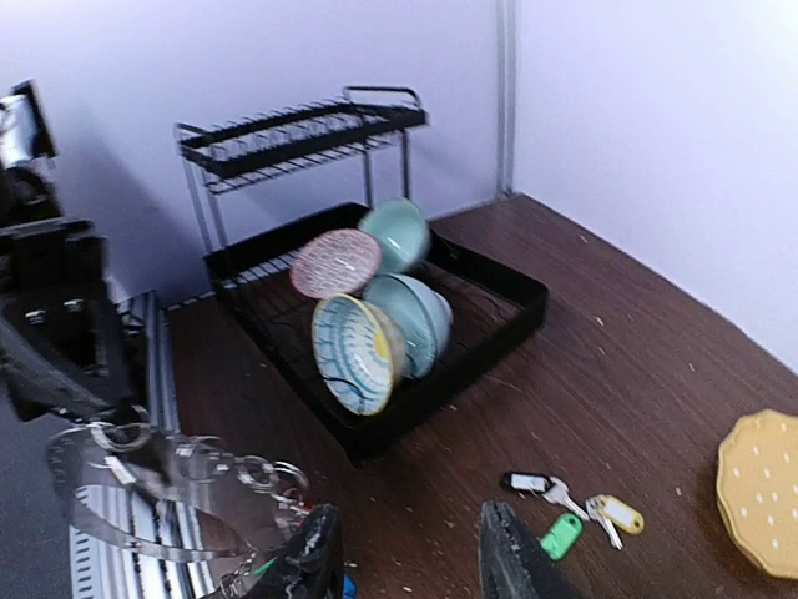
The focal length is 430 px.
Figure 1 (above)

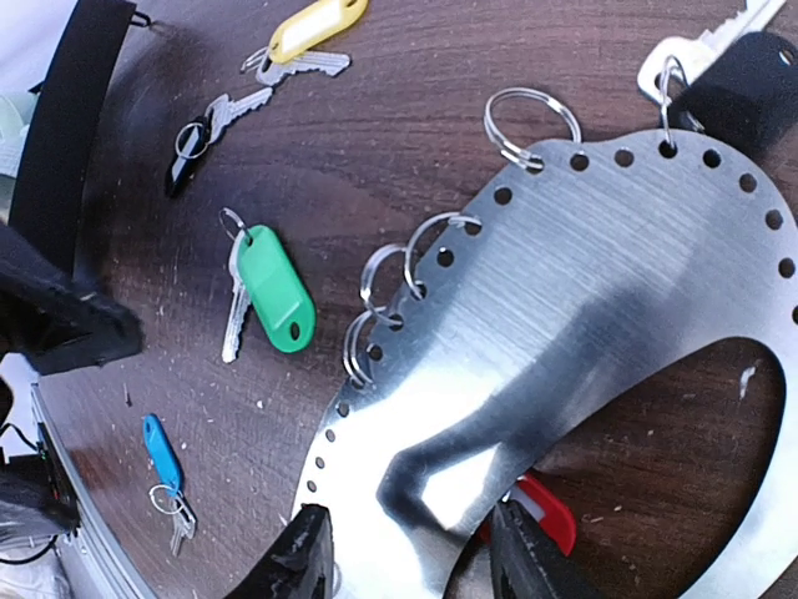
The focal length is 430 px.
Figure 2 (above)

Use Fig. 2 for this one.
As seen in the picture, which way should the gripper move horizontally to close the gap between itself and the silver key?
Right.

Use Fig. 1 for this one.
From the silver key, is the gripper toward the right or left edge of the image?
Left.

